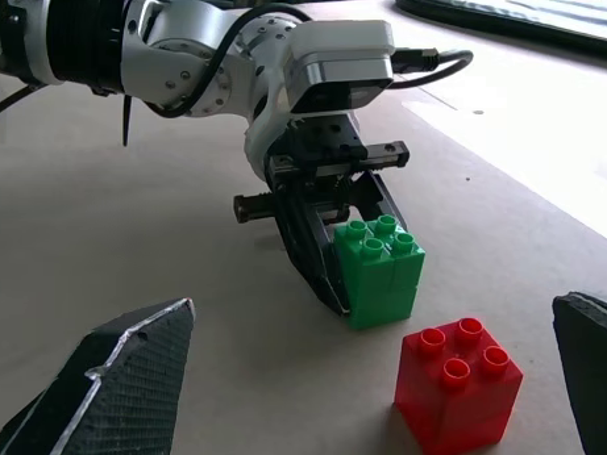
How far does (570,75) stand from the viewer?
0.524 m

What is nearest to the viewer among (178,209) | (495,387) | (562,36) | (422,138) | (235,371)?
(495,387)

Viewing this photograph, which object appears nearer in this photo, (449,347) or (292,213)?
(449,347)

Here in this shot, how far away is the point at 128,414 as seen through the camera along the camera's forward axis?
7.2cm

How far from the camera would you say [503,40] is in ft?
2.133

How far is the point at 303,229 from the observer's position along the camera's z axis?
0.817 ft

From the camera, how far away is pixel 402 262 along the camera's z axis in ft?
0.711

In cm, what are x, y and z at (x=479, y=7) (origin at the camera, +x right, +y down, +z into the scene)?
(22.7, -28.4, 66.6)

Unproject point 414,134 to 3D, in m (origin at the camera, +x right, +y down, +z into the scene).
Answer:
(0.086, -0.072, 0.405)

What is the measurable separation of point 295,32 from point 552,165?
225 mm

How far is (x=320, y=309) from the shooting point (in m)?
0.244

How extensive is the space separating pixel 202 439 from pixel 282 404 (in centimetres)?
3.2

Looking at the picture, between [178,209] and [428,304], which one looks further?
[178,209]

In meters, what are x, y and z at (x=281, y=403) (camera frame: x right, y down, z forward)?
(-0.009, 0.069, 0.199)

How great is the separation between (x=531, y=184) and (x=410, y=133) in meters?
0.107

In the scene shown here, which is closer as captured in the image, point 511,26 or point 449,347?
point 449,347

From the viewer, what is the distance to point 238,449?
18.4cm

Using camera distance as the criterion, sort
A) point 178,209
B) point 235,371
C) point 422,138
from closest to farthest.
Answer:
1. point 235,371
2. point 178,209
3. point 422,138

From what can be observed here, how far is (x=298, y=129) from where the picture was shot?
26.1 centimetres

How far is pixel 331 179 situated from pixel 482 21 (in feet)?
1.678

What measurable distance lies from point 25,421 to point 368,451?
14.3cm

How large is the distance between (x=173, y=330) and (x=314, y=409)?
0.121m

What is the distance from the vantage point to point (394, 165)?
274mm
